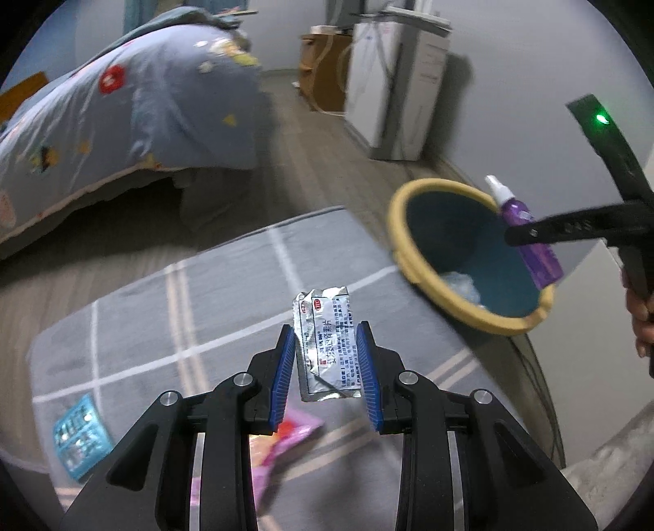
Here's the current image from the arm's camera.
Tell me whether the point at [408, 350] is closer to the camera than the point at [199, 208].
Yes
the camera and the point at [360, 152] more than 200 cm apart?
No
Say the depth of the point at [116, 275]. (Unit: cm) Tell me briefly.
Measured from the camera, the point at [116, 275] is 48.9 cm away.
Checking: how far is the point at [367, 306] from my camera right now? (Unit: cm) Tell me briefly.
The point at [367, 306] is at a depth of 24.3 cm.
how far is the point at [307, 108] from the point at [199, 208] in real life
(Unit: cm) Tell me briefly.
The distance separating the point at [199, 208] and the point at [307, 108] is roughly 111.8 cm.
